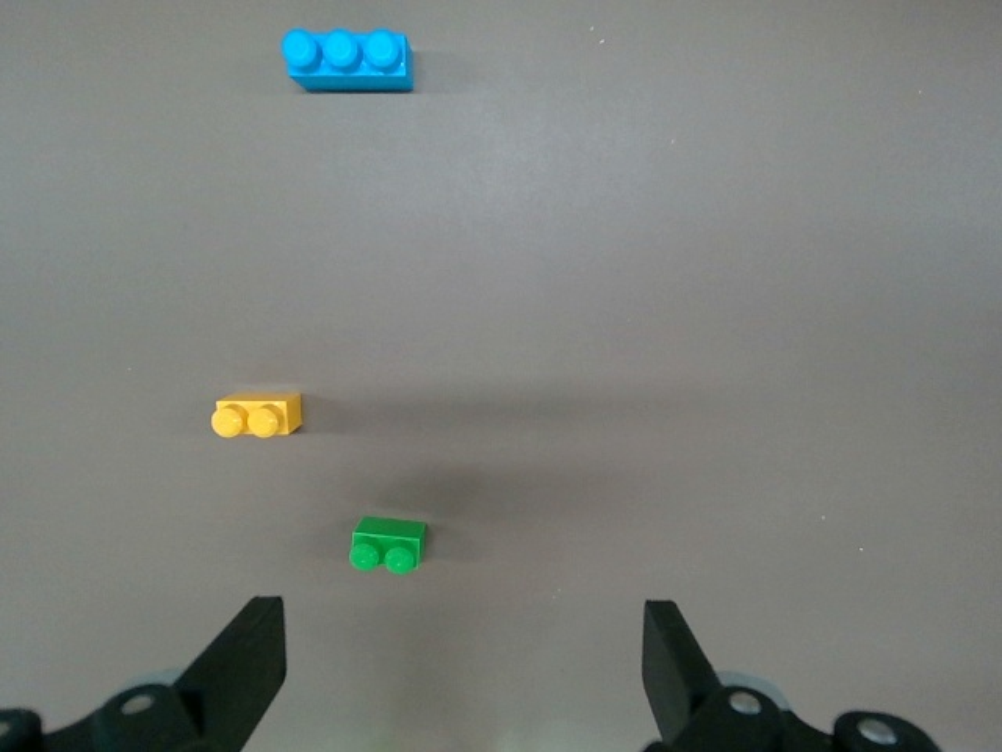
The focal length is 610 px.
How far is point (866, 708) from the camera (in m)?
0.634
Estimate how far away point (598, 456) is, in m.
0.579
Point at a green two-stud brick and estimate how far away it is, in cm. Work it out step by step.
Location: (387, 542)
Opposite edges: (352, 542), (423, 549)
Apparent size = sqrt((423 - 352)**2 + (549 - 542)**2) = 71 px
Physical size ~ 6.5 cm
Distance = focal length * physical size / apparent size = 610 * 6.5 / 71 = 55.8 cm
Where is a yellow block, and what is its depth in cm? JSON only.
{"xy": [257, 415], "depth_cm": 52.0}
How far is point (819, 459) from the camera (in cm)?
58.0
